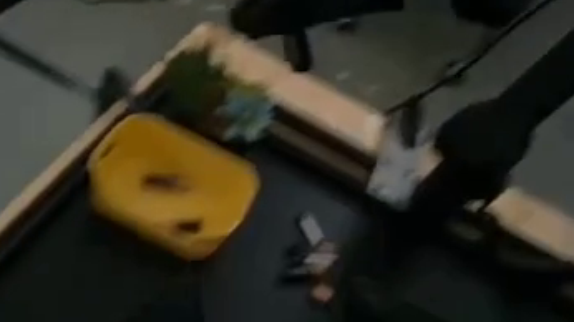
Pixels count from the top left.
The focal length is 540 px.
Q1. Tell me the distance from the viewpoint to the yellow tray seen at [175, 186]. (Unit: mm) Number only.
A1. 583

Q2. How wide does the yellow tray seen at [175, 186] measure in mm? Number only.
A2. 160

